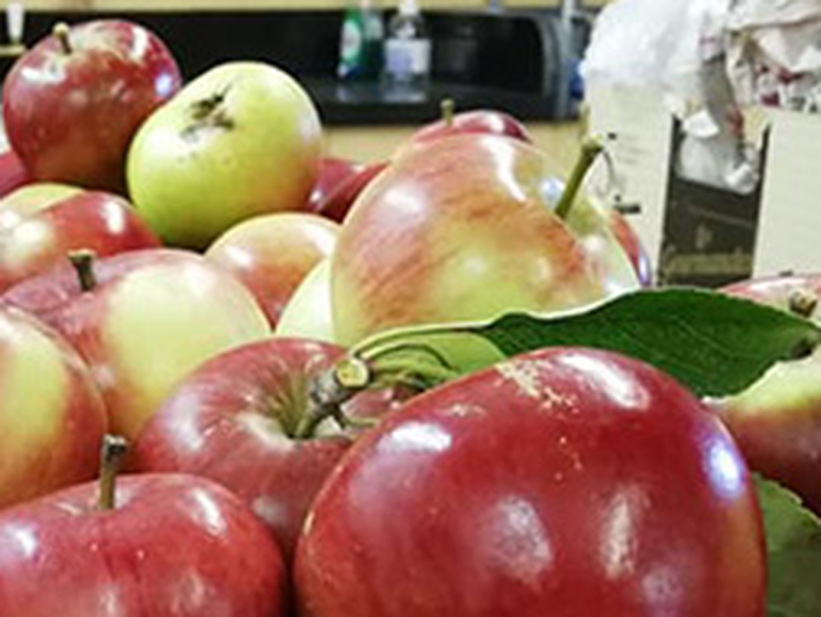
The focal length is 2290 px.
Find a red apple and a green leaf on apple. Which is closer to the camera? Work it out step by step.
Red apple: at (537, 573), depth ≈ 38.0 cm
Green leaf on apple: at (618, 326), depth ≈ 44.4 cm
Comparison: 38.0 < 44.4
Closer to the camera: red apple
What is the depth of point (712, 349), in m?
0.45
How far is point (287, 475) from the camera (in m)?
0.44
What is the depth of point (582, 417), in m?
0.39
